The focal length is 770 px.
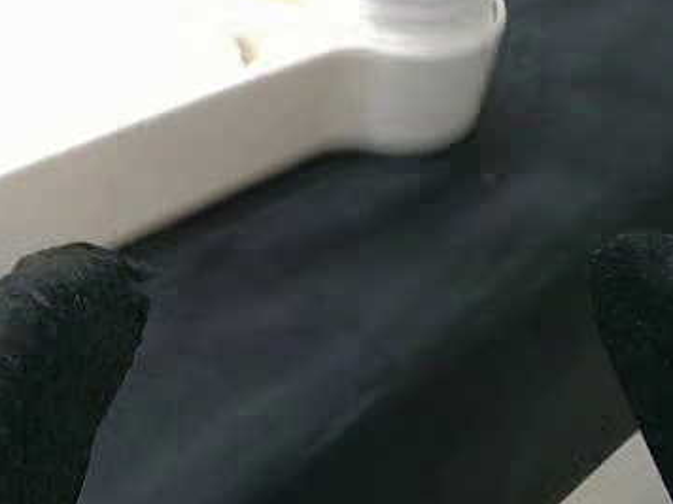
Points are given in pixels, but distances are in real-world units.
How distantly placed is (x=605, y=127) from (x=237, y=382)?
0.485 ft

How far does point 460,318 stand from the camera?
19.5 centimetres

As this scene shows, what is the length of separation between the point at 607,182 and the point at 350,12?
0.299 feet

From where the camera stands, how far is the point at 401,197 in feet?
0.73

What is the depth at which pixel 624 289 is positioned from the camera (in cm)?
9.4

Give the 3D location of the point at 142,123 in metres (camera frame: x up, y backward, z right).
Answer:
(0.032, -0.186, -0.048)

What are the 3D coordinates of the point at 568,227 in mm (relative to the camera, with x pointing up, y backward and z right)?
(7, -217, 65)

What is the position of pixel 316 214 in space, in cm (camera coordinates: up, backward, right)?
(1.1, -21.5, -0.6)

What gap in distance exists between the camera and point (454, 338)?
0.632ft

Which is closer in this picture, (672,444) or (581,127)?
(672,444)

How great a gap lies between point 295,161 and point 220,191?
0.086 ft

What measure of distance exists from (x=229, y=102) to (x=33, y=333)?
5.34 inches

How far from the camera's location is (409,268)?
204 mm

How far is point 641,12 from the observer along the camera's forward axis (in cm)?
30.3

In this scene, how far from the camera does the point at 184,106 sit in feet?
0.63

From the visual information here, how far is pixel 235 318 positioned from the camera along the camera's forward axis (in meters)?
0.19

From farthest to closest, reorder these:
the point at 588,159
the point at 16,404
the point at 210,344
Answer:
1. the point at 588,159
2. the point at 210,344
3. the point at 16,404

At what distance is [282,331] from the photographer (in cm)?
18.6

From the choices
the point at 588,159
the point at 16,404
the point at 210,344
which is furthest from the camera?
the point at 588,159

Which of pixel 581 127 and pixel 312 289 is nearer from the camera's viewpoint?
pixel 312 289

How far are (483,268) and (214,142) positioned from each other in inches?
3.12

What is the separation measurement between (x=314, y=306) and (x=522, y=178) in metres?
0.08
